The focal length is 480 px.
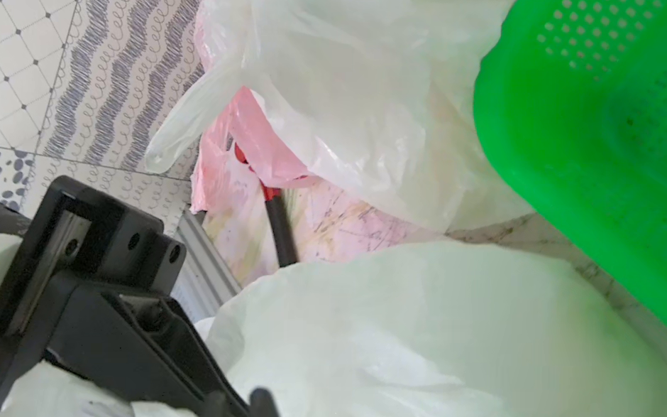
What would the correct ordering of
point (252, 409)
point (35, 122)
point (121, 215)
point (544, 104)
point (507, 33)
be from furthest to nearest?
point (35, 122) → point (544, 104) → point (507, 33) → point (121, 215) → point (252, 409)

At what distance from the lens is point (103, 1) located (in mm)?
540

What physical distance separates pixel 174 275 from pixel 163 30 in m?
0.509

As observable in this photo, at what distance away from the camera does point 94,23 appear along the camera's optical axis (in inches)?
21.45

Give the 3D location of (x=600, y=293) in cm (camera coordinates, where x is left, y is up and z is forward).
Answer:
(-16.4, -4.7, 35.9)

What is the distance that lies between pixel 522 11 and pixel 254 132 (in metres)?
0.232

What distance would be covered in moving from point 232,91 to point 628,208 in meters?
0.229

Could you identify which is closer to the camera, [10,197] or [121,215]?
[121,215]

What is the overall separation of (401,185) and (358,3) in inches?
4.42

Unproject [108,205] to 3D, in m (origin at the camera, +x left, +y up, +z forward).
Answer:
(0.080, 0.001, 0.158)

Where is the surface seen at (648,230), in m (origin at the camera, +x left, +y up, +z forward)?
(-0.157, -0.007, 0.290)

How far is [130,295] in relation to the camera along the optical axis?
0.148 metres

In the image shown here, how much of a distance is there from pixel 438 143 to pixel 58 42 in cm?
48.2

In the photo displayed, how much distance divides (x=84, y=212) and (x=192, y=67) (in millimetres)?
557

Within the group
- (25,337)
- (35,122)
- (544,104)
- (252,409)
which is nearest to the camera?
(252,409)

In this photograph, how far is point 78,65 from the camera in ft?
1.827

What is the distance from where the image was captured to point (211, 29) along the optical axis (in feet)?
0.916

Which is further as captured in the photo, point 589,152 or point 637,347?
point 589,152

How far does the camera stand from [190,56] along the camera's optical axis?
64.9 cm

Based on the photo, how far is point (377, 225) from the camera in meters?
0.493

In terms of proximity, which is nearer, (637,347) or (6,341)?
(6,341)

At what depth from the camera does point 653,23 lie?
1.104ft

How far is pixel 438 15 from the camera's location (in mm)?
274
